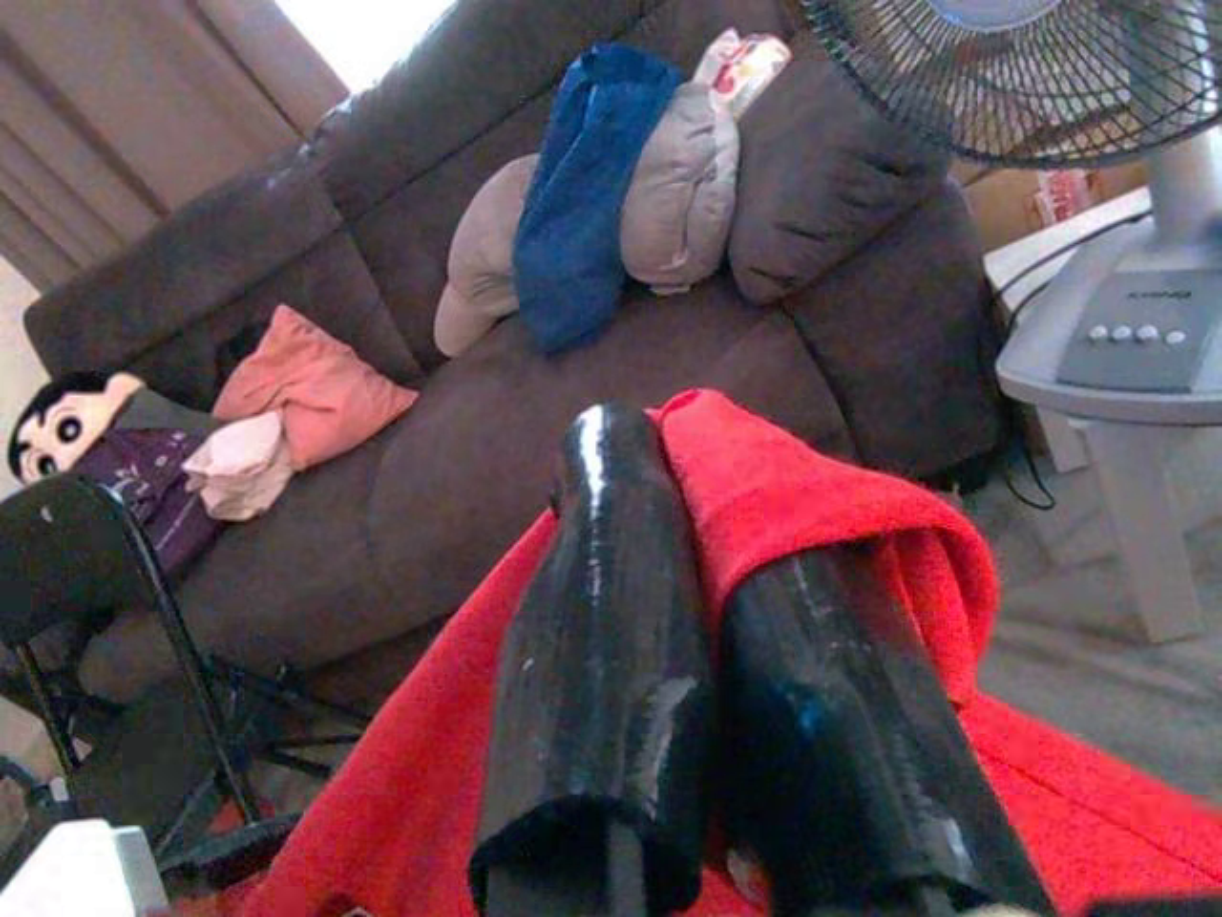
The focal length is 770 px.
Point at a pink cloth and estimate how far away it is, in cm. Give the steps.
Location: (333, 396)
Edges: (288, 438), (349, 348)
Apparent size = sqrt((349 - 288)**2 + (438 - 348)**2) = 109 px
Actual size ~ 19.6 cm
Distance from the camera = focal length * actual size / apparent size = 770 * 19.6 / 109 = 138.5 cm
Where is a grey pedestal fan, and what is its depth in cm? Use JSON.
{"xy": [1033, 85], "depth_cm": 47.3}
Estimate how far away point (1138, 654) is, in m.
0.756
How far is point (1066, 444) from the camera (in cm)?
89.5
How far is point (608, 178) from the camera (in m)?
0.905
